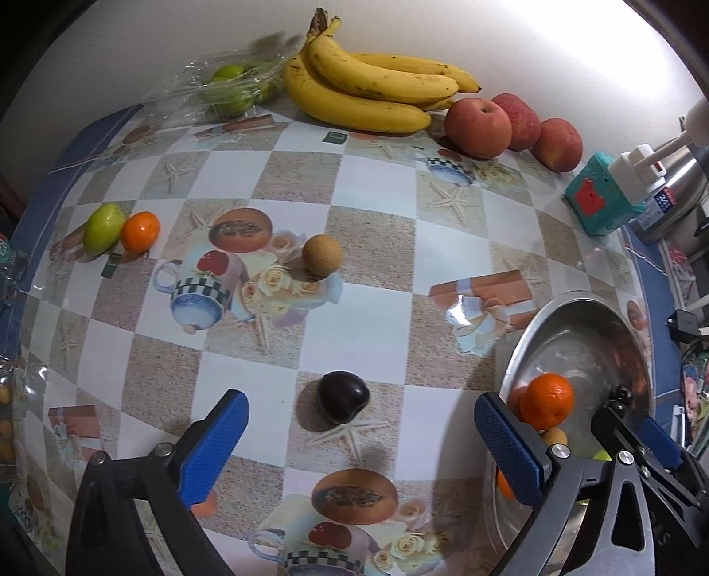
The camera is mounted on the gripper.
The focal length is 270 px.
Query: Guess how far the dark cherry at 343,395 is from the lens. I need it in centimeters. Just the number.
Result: 14
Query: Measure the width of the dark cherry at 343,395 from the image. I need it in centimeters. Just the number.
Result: 3
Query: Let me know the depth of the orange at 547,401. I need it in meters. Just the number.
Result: 0.14
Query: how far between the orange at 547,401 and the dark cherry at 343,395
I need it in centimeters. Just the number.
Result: 13
